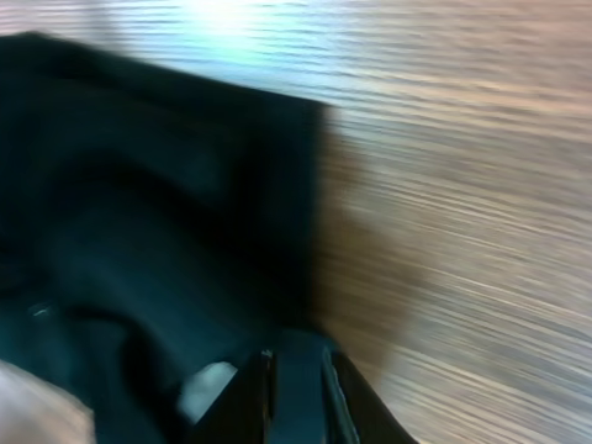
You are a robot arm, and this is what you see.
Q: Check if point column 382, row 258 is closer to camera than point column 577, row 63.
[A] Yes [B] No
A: [B]
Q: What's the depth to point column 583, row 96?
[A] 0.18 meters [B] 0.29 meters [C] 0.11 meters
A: [C]
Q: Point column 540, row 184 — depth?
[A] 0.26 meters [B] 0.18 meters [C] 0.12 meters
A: [C]
